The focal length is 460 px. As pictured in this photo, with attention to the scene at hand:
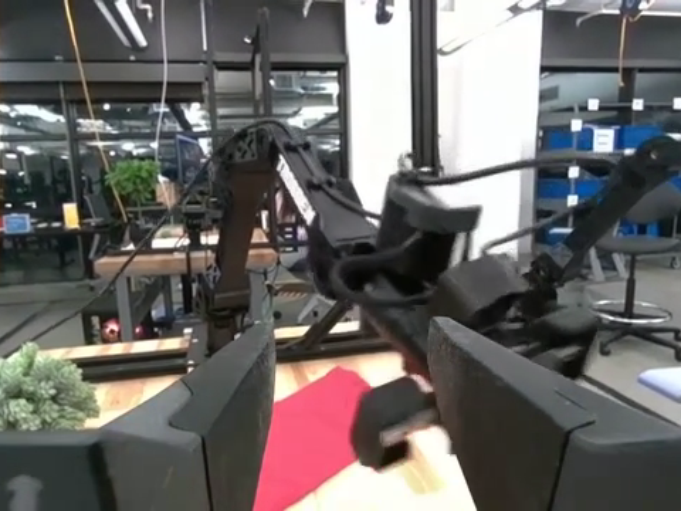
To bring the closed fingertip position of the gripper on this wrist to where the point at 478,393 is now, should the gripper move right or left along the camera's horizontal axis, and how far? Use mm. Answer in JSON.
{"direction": "right", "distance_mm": 22}

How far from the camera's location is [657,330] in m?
3.094

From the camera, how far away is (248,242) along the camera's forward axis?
0.658 m

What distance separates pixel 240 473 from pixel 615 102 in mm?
6076

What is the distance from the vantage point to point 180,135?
413.9 cm

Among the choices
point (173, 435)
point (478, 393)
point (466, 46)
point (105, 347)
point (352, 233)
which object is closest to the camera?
point (173, 435)

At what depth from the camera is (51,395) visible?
43.9cm

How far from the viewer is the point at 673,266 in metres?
4.993

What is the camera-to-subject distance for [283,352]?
78.4 cm

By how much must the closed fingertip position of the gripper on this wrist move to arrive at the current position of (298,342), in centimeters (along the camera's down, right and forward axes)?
(13.2, -7.6, 68.8)

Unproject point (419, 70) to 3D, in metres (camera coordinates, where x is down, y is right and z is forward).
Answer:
(-0.308, 0.129, 0.777)

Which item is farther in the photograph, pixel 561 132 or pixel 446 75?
pixel 561 132

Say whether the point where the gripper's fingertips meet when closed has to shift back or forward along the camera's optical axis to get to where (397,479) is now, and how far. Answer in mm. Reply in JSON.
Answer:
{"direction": "forward", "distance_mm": 370}

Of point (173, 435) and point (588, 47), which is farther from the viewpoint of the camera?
point (588, 47)

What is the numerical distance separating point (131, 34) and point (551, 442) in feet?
14.896

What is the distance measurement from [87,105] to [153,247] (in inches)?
103.40

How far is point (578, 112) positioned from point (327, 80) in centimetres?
271.0

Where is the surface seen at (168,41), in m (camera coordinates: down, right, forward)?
(-1.935, -1.566, 4.050)

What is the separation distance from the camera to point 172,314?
2.616 meters

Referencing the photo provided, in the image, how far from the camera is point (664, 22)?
16.745ft

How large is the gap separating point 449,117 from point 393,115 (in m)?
0.522

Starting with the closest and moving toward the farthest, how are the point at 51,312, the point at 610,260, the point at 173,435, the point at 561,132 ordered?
the point at 173,435, the point at 51,312, the point at 610,260, the point at 561,132

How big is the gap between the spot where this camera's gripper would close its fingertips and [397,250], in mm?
247

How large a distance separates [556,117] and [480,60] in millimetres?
1282

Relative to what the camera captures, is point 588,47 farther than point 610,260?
Yes

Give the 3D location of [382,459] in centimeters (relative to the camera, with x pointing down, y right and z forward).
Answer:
(12.8, 2.6, 29.0)

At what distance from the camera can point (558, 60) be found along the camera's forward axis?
4997 mm
